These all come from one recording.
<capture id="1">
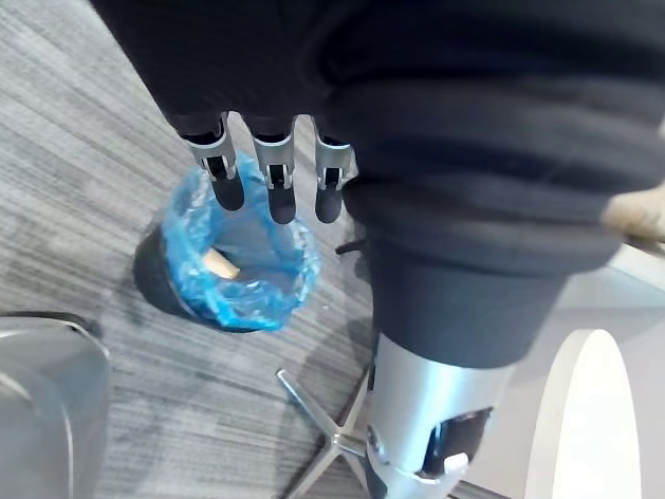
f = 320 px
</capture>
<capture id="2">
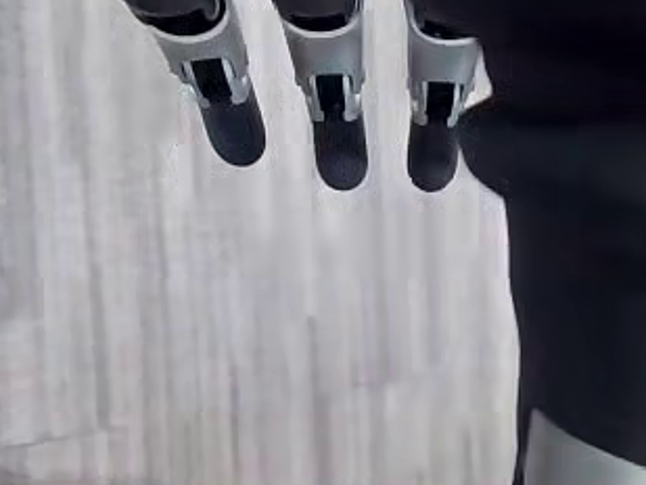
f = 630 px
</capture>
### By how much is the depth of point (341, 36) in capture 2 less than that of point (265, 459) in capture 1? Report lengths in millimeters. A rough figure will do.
536

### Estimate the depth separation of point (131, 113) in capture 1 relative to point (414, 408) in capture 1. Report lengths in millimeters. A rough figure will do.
498

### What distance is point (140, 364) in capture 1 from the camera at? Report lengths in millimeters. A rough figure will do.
548

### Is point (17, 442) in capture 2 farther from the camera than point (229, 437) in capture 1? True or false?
false

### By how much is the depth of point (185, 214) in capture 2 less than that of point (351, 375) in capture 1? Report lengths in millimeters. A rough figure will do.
228

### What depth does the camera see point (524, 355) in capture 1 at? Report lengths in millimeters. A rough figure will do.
71

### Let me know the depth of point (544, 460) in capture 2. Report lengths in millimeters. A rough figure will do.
72

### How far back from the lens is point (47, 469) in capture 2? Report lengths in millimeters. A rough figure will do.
564

